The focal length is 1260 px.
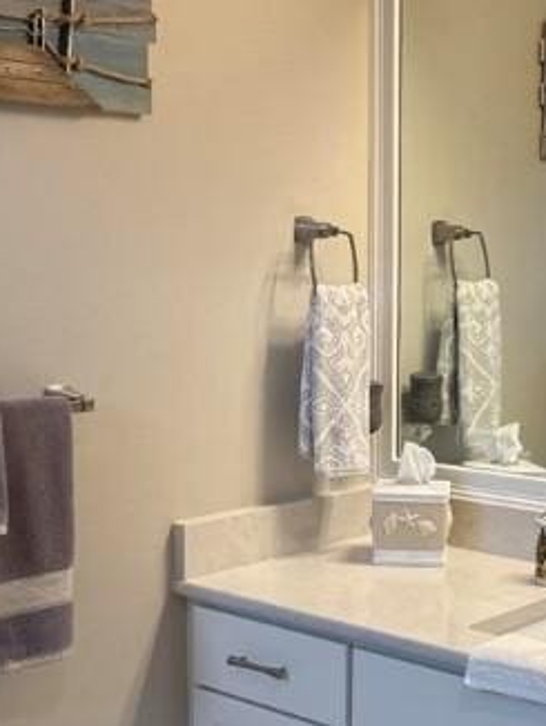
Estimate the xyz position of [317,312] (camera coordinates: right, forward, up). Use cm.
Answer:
(8, 226, 9)

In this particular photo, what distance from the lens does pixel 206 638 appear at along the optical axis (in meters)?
2.15

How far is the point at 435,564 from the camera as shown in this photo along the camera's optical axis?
7.30 feet

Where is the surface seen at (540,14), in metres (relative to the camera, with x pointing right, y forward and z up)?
(0.48, 2.26, 0.61)

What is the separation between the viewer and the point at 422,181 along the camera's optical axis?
96.0 inches

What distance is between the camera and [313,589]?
209 cm

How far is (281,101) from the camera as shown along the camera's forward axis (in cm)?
231

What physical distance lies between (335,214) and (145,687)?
941mm

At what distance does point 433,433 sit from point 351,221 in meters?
0.44

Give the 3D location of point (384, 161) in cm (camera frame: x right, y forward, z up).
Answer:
(22, 246, 39)

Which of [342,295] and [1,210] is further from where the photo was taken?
[342,295]

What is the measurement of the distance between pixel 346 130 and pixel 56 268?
72cm

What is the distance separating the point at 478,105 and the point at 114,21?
2.36 ft

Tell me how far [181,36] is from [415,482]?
865mm

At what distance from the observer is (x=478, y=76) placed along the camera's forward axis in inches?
93.4

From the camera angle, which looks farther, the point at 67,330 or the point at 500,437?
the point at 500,437

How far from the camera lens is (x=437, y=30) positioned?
95.1 inches

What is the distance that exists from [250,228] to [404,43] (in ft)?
1.68

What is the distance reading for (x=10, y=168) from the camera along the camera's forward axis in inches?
75.3

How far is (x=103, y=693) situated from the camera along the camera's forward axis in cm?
207
